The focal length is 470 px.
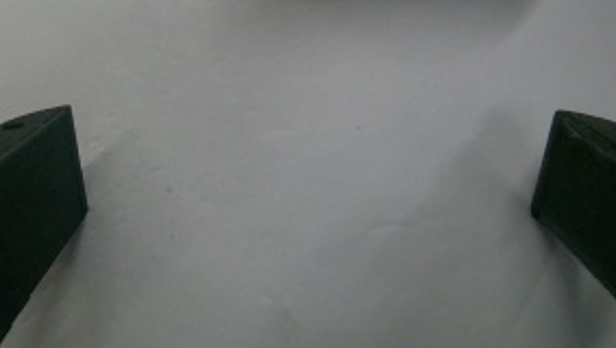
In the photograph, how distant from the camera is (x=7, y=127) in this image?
0.073m

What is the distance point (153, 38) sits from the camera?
110mm

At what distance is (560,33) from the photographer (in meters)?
0.120

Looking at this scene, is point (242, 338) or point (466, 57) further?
point (466, 57)

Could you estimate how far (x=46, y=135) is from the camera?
73 millimetres

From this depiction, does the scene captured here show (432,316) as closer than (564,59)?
Yes

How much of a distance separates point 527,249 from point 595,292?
0.57 inches

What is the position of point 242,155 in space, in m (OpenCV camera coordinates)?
(-0.014, -0.004, 0.101)

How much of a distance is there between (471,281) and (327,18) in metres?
0.068

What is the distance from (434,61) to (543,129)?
0.029 meters

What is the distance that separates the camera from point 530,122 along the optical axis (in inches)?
4.32

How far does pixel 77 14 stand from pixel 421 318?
104mm

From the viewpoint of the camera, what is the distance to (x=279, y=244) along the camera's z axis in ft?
0.313

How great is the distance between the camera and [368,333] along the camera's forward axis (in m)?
0.091

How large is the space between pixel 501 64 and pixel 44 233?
0.104 meters

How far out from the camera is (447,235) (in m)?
0.099

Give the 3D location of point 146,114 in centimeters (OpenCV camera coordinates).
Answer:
(-3.6, -1.3, 10.3)

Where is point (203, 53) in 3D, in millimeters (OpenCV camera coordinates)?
(-25, -29, 110)

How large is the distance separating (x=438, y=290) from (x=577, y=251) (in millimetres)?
25

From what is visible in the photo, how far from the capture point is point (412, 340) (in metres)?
0.091

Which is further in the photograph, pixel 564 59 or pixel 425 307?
pixel 564 59
